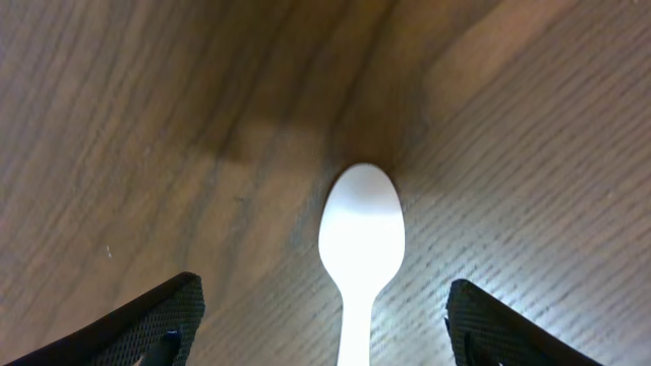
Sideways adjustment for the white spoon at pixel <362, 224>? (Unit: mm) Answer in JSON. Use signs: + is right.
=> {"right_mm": 16}
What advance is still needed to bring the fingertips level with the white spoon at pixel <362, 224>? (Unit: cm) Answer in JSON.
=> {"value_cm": 4.3}
